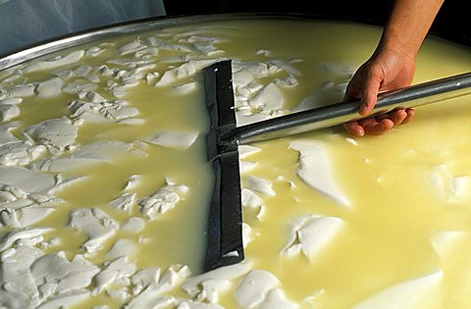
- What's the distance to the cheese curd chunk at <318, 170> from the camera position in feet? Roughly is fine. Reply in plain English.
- About 6ft from the camera.
